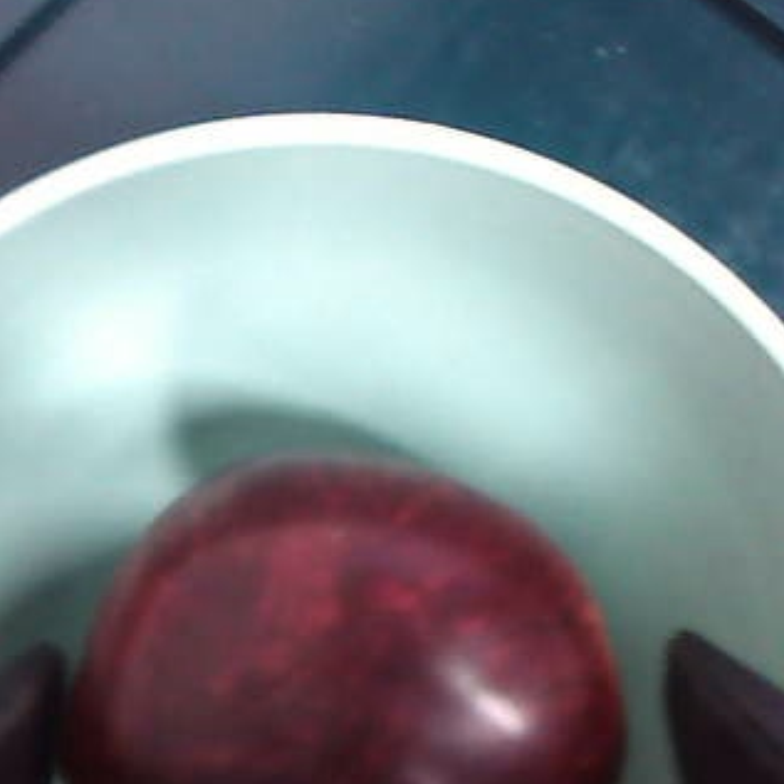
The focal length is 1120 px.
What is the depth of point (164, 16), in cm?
18.9
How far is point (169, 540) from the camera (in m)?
0.11
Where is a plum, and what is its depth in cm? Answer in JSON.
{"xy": [347, 725], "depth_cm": 10.0}
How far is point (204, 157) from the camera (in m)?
0.13
